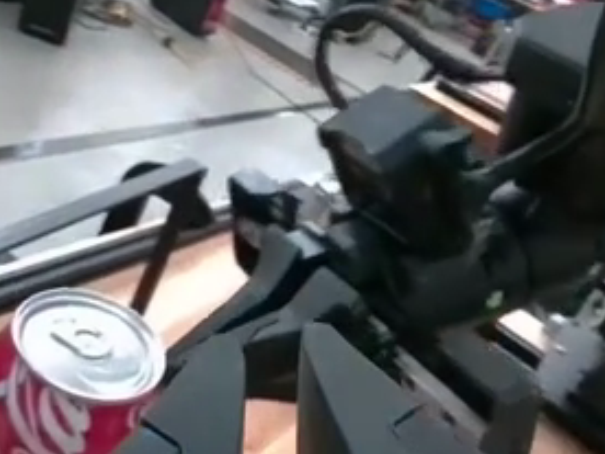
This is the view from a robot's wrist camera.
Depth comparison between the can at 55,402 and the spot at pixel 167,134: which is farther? The spot at pixel 167,134
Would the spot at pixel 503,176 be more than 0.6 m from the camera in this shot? Nope
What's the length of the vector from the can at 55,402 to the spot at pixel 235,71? Roughly 4.34 m
